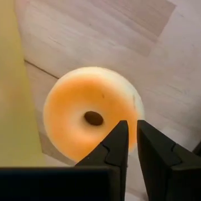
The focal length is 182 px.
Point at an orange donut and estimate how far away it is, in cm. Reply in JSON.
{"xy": [86, 114], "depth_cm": 15.0}
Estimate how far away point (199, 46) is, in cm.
14.1
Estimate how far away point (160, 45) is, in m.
0.143
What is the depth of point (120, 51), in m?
0.147
